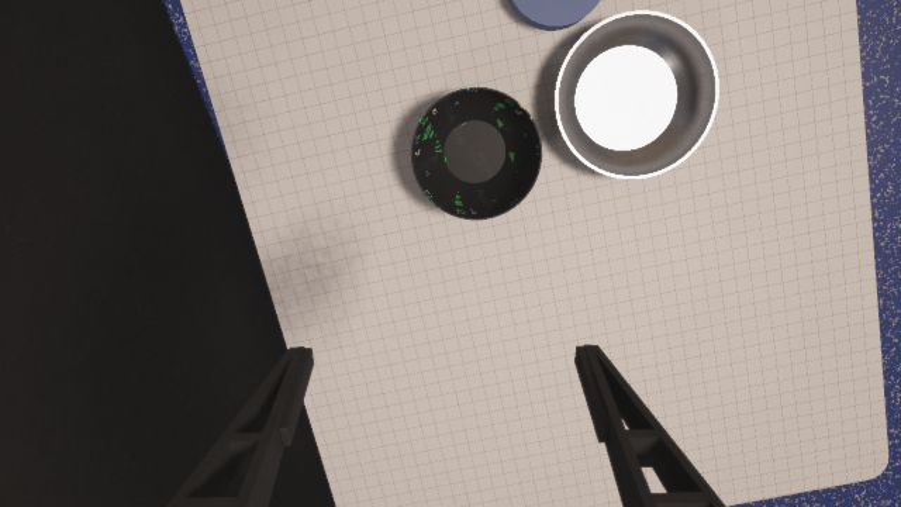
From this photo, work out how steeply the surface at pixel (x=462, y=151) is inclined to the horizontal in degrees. 0°.
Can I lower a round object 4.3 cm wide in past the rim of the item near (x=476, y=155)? Yes.
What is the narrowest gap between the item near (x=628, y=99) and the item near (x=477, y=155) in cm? 1.6 cm.
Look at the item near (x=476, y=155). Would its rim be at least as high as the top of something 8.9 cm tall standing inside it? No.
